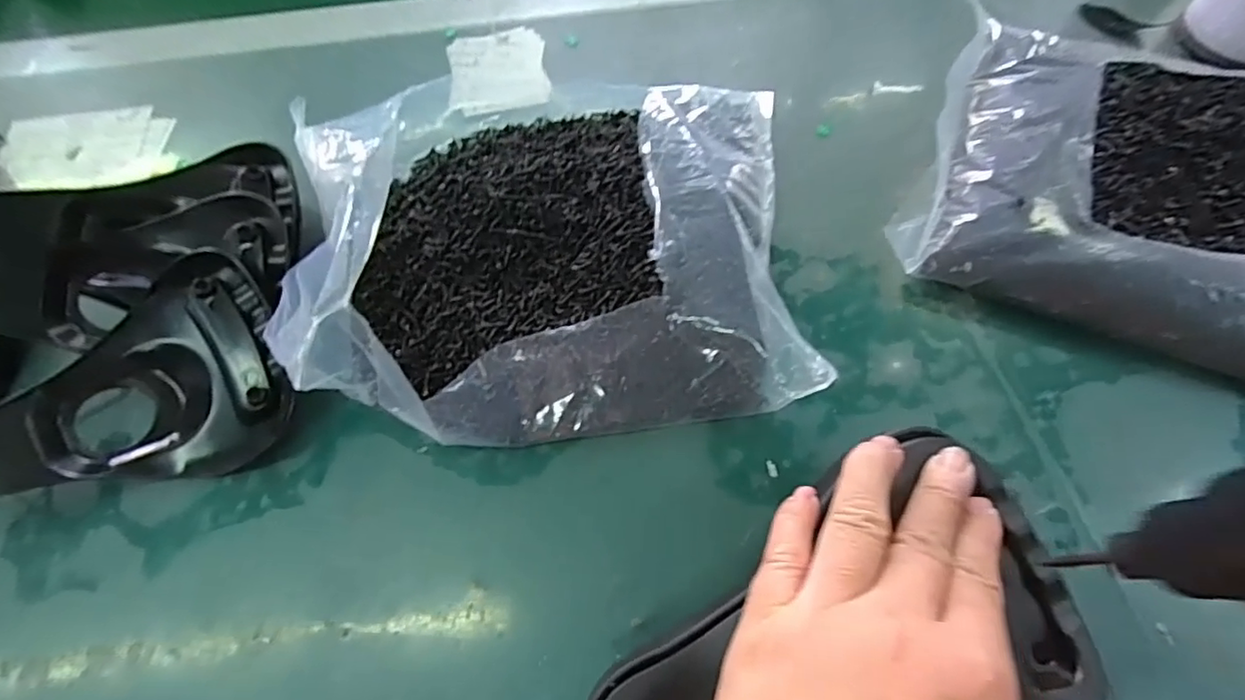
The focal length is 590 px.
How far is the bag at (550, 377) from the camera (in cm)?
32.2
